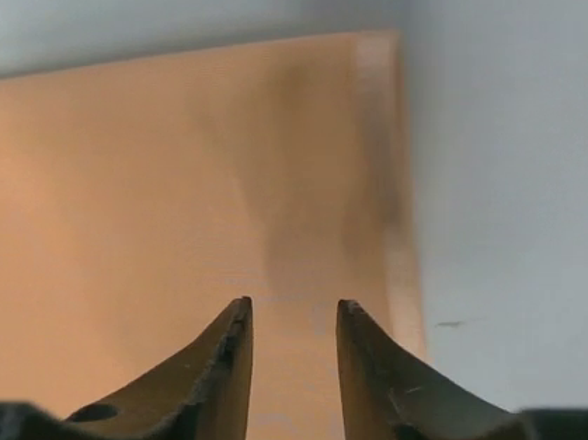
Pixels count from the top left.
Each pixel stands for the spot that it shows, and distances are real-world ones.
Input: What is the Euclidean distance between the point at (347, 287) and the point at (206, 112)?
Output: I get 64 mm.
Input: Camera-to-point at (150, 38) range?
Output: Roughly 146 mm from the viewpoint.
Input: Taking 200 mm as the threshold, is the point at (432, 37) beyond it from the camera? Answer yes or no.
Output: no
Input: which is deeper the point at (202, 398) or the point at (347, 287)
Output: It would be the point at (347, 287).
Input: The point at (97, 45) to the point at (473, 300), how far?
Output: It comes to 126 mm.
